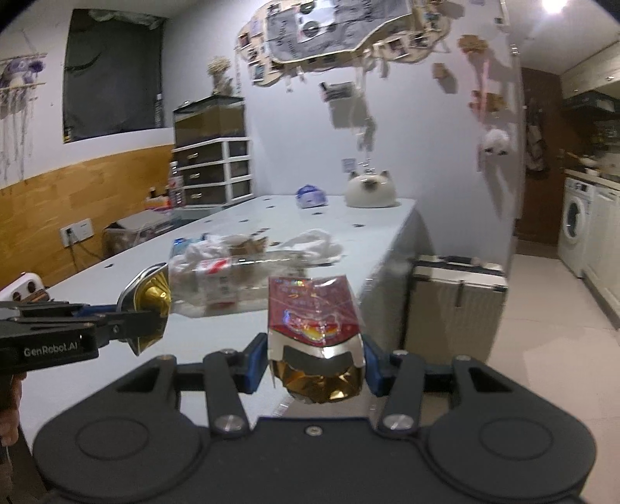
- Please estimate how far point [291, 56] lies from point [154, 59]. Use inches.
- 39.2 in
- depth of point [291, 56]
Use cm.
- 97.5 cm
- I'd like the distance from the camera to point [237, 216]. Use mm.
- 977 mm
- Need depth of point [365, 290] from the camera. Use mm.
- 430 mm
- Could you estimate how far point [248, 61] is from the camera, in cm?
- 107.5 cm
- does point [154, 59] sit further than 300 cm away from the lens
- no
